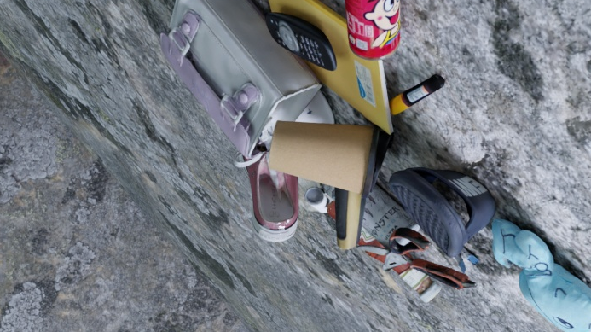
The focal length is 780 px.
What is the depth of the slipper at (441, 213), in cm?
90.9
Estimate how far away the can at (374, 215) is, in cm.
109.9
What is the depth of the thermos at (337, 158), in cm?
95.0
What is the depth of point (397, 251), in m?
1.133
